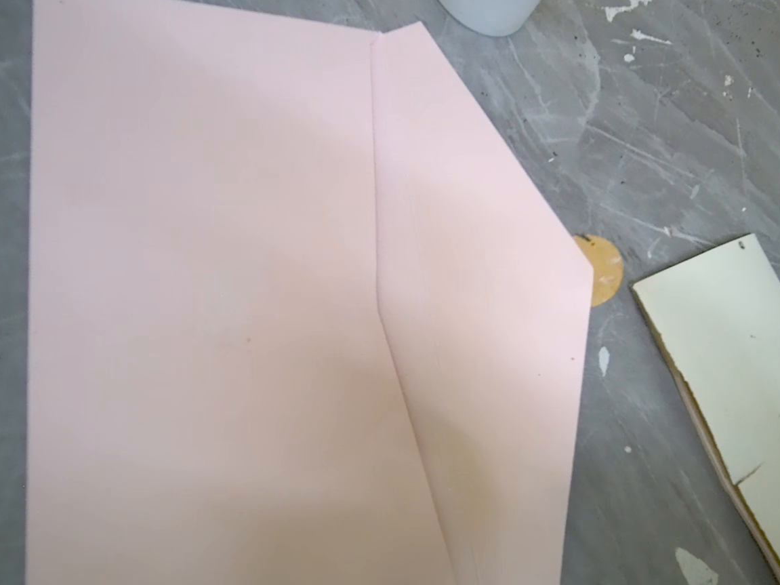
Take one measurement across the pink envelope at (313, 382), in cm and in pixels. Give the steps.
True size ≈ 15.5 cm
Endpoints: (29, 378), (580, 386)
Size in pixels = √((580 - 29)² + (386 - 378)²) = 551 px
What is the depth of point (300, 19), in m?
0.17
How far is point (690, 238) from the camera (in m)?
0.22
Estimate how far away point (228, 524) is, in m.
0.12
